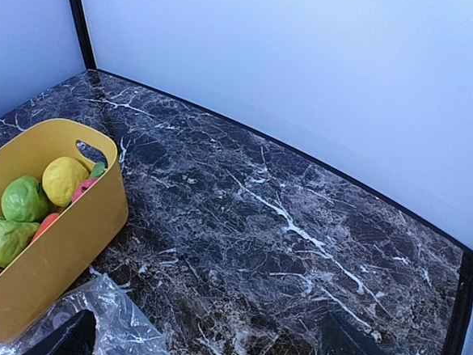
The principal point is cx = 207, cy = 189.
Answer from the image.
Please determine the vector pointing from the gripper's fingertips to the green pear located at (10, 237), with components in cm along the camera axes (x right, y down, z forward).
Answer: (-25.7, 1.0, 20.2)
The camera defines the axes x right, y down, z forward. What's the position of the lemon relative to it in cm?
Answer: (-20.4, -2.3, 36.2)
